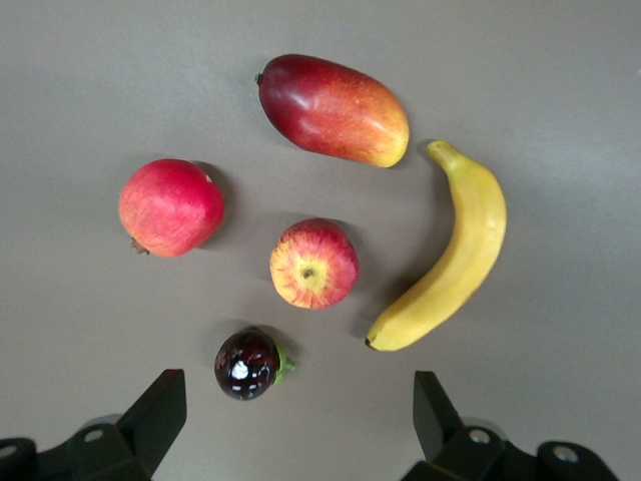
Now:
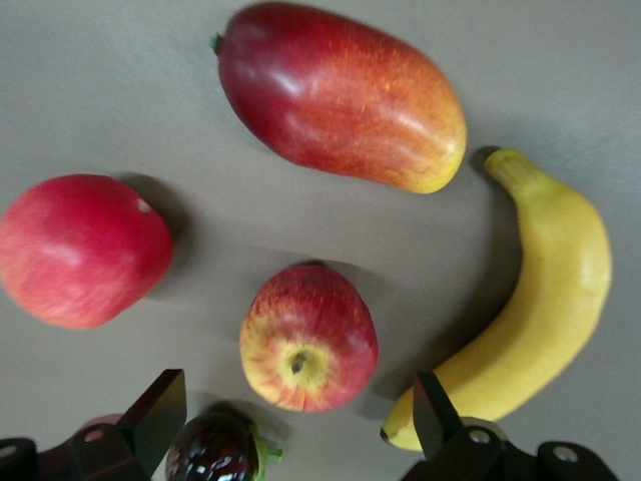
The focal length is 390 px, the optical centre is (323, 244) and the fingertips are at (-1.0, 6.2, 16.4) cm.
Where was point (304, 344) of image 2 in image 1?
[311, 259]
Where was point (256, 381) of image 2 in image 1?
[281, 284]
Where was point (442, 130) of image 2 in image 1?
[391, 126]
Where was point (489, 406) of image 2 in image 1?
[435, 311]
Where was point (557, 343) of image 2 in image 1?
[476, 263]
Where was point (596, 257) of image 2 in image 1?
[495, 205]
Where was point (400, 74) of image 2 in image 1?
[364, 94]
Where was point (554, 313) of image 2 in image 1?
[471, 243]
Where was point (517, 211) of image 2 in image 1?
[448, 181]
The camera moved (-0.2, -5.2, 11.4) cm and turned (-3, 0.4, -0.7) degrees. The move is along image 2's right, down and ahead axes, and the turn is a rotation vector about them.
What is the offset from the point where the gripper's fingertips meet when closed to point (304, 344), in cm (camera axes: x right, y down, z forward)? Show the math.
In image 1: (311, 259)
Lens distortion: small
Corrected for the turn = (311, 259) rotated by (3, -0.4, 0.7) degrees = (308, 238)
Parallax in y = 238 − 344 = -106 px
Pixels from centre = 238 − 244 = -6 px
Depth = (focal length × move down − pixels from centre × move ahead) / parallax = (390 × (-5.2) − (-6) × 11.4) / (-106) = (-2028 − (-68.4)) / (-106) = -1959.6 / (-106) = 18.5 cm
Right of the camera = (x − centre x) × depth / focal length = (304 − 323) × 18.5 / 390 = -0.9 cm
Down from the camera = (y − centre y) × depth / focal length = (344 − 244) × 18.5 / 390 = 4.7 cm
From the fingertips = (right, down, depth) − fingertips = (-0.9, 4.7, 18.5) − (-1.0, 6.2, 16.4) = (0.1, -1.5, 2.1) cm
Would closing now pinch that exact spot? no
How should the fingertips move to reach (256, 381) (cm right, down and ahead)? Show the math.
In image 1: (281, 284)
Lens distortion: small
Corrected for the turn = (281, 284) rotated by (3, -0.4, 0.7) degrees = (278, 263)
Parallax in y = 263 − 381 = -118 px
Pixels from centre = 263 − 244 = 19 px
Depth = (focal length × move down − pixels from centre × move ahead) / parallax = (390 × (-5.2) − 19 × 11.4) / (-118) = (-2028 − 216.6) / (-118) = -2244.6 / (-118) = 19.0 cm
Right of the camera = (x − centre x) × depth / focal length = (256 − 323) × 19.0 / 390 = -3.3 cm
Down from the camera = (y − centre y) × depth / focal length = (381 − 244) × 19.0 / 390 = 6.7 cm
From the fingertips = (right, down, depth) − fingertips = (-3.3, 6.7, 19.0) − (-1.0, 6.2, 16.4) = (-2.3, 0.5, 2.6) cm
Would closing now pinch that exact spot? no
